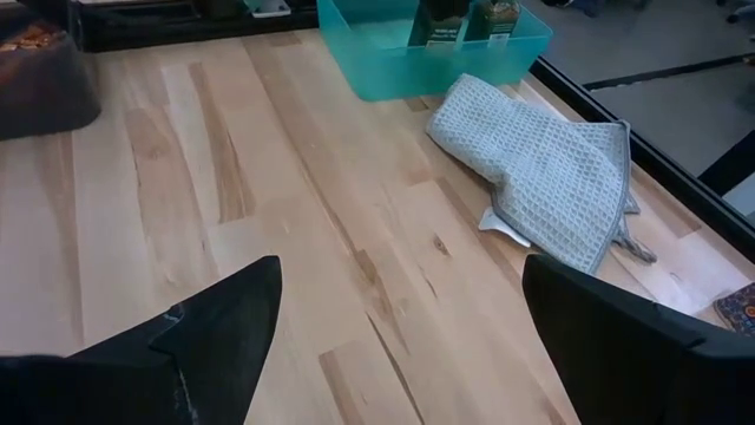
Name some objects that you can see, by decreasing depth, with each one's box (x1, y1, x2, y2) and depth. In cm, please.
1. teal plastic bin: [317, 0, 552, 102], 52.5 cm
2. gray cloth towel: [427, 74, 656, 274], 35.6 cm
3. dark plastic container: [0, 7, 100, 140], 32.1 cm
4. dark patterned object: [714, 283, 755, 336], 30.8 cm

